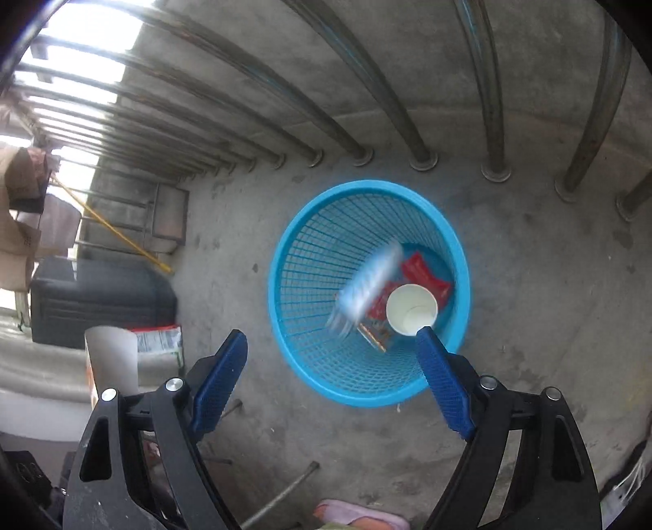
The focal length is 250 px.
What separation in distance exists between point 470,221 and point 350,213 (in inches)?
8.50

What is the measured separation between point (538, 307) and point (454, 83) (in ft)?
1.315

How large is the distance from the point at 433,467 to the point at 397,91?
0.733 metres

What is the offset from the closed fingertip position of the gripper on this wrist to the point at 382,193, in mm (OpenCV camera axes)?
(50, -114, 126)

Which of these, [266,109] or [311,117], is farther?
[266,109]

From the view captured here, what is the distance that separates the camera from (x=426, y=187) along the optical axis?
421 millimetres

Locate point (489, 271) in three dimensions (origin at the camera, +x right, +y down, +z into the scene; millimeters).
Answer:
(246, 7, 347)

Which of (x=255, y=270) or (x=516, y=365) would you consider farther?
(x=255, y=270)

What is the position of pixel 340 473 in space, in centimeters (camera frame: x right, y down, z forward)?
(1.6, 48.3, 44.6)

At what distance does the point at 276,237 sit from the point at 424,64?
51.9 centimetres

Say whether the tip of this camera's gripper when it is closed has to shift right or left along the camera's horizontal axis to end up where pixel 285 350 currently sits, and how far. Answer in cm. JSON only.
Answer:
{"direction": "left", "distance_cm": 6.2}

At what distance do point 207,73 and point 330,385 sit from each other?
2.243 ft

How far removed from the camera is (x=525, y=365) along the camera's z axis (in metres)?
0.291

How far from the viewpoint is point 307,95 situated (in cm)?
48.7

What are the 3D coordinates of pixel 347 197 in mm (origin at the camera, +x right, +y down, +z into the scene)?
(16, -83, 293)

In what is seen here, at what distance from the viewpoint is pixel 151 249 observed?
1015 millimetres

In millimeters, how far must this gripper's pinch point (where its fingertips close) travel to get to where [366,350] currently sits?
253

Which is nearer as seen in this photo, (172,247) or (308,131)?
(308,131)

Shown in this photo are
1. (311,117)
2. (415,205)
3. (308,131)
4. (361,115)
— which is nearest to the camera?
(415,205)

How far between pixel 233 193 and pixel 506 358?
878 mm

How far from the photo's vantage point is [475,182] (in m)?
0.369

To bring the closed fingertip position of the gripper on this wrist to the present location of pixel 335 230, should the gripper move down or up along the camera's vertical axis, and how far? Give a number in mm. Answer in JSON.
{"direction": "up", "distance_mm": 84}

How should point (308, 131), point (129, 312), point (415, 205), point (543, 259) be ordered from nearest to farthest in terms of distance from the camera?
point (415, 205) < point (543, 259) < point (308, 131) < point (129, 312)

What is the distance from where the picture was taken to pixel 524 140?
312mm

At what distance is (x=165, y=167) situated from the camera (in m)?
1.006

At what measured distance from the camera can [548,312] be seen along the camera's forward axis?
11.05 inches

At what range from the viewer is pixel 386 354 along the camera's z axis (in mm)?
352
